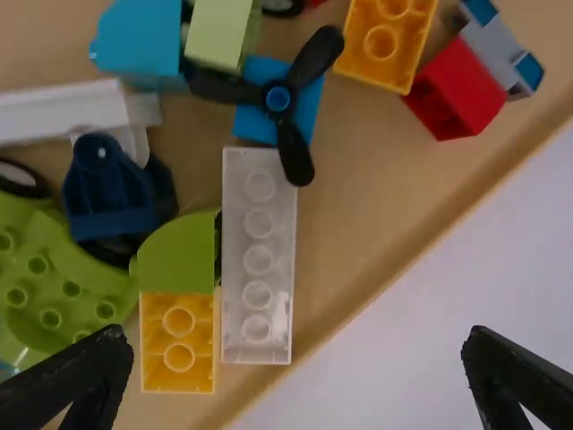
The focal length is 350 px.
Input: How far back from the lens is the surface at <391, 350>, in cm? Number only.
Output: 17.9
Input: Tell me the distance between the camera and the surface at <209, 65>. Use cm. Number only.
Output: 13.0
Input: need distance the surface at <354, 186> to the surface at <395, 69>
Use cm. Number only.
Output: 5.3
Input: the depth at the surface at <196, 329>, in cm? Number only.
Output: 14.9
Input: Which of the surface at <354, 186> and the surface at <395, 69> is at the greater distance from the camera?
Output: surface at <354, 186>
